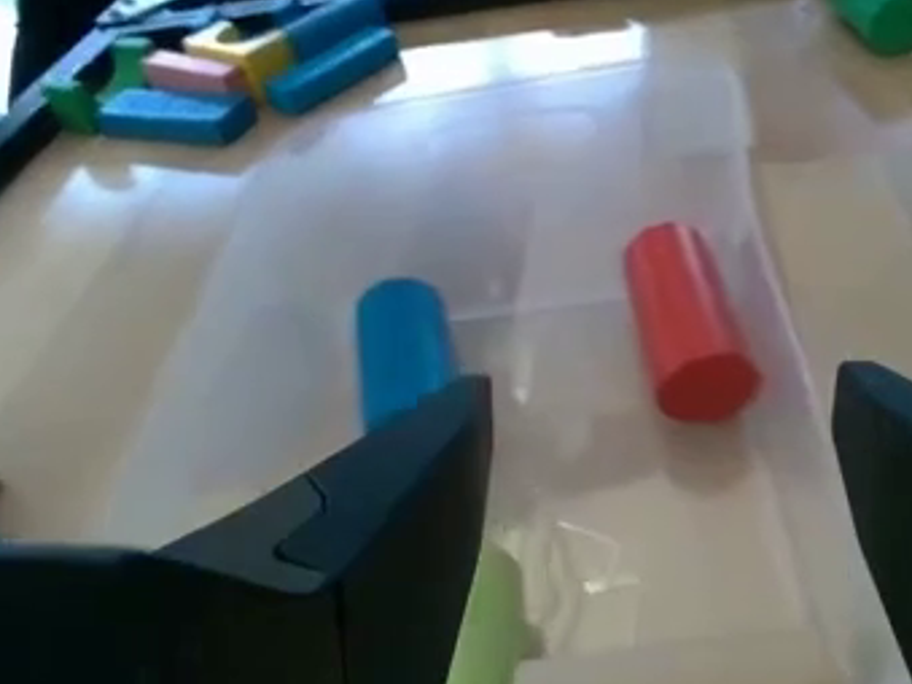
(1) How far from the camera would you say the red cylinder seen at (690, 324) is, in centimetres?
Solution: Depth: 24.2 cm.
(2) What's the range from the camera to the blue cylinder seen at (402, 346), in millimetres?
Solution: 255 mm.
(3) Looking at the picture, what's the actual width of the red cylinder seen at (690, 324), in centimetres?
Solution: 2.7 cm, roughly.
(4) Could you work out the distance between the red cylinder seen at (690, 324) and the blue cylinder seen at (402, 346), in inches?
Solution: That's roughly 3.3 in.
